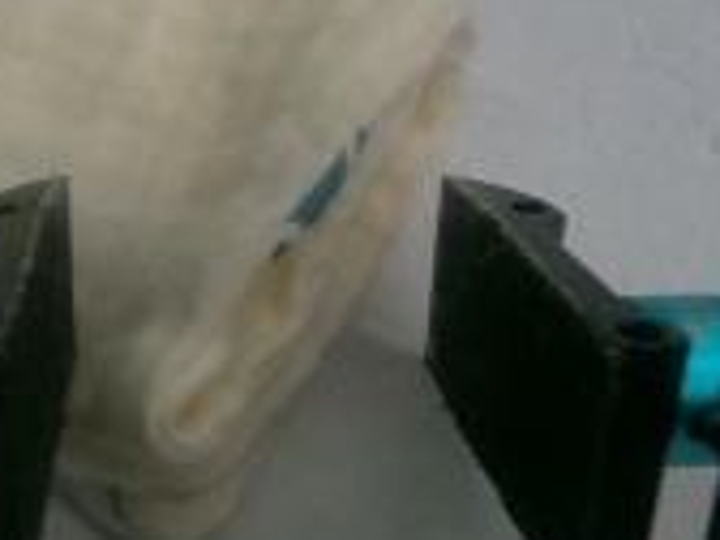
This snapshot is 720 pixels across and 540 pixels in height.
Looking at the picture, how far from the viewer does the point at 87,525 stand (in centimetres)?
9.5

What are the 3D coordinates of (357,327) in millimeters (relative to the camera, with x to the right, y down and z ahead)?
(-1, 7, 109)

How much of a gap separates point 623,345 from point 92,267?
0.176 feet

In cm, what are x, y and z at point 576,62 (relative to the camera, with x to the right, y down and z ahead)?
(2.9, -2.9, 13.6)

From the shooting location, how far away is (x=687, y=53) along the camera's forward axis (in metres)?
0.138

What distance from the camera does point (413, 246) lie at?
114mm

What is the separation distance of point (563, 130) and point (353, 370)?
0.149ft

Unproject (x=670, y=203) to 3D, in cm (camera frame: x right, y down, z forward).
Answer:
(3.7, -0.8, 12.6)

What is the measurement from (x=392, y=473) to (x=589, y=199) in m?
0.044

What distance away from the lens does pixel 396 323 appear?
0.360ft

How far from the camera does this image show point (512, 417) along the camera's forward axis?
85 mm

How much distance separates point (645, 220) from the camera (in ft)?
0.408

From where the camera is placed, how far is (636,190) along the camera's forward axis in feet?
0.414

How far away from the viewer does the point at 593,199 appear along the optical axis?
12.5cm

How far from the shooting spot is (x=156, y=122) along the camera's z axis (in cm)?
10.4
